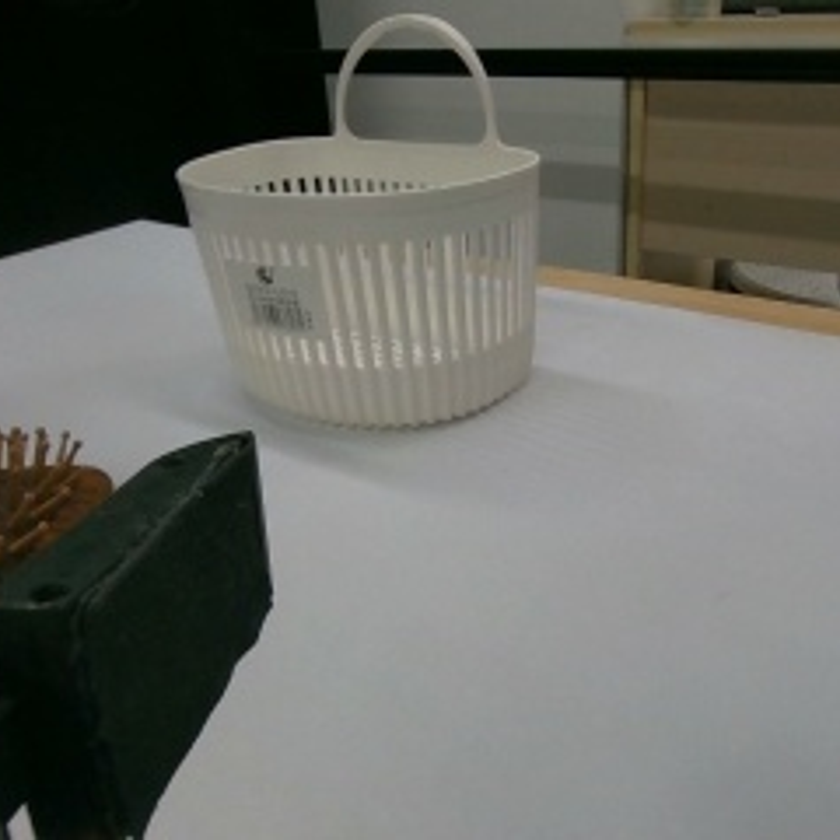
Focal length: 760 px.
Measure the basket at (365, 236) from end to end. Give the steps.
Real size: about 14.0 cm
Edge pixels: (210, 279), (537, 184)
Size in pixels = sqrt((537 - 210)^2 + (279 - 184)^2) = 341 px
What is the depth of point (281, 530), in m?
0.265
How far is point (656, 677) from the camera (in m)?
0.202
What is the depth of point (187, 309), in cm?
46.8
